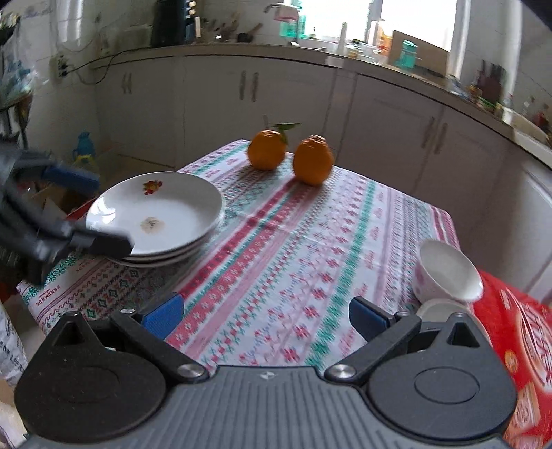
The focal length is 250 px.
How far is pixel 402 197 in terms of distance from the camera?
512 millimetres

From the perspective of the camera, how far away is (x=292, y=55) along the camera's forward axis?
2.816 ft

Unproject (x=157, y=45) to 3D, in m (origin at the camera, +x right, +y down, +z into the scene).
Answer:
(-0.597, -1.037, 1.010)

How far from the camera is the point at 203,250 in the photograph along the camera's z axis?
31.5 cm

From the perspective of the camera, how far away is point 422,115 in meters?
0.812

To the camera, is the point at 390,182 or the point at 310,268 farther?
the point at 390,182

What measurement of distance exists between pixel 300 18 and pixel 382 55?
1.618 feet

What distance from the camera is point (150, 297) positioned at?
24.9cm

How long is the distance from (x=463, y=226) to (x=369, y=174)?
546mm

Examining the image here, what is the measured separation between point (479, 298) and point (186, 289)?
34.3 cm

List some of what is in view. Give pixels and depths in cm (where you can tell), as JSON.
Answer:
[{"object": "patterned tablecloth", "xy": [293, 259], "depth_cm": 32.3}, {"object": "red box", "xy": [518, 338]}]

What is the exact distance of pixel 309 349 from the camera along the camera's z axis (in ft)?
0.749

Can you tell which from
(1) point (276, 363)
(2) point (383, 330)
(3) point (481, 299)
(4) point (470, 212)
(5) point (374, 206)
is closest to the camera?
(2) point (383, 330)

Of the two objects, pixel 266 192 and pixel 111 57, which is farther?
pixel 111 57

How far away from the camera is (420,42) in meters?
0.914

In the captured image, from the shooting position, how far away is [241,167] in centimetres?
50.7

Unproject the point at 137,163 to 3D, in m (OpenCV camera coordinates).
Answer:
(-0.874, -0.496, 1.532)

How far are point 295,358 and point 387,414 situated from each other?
195 millimetres
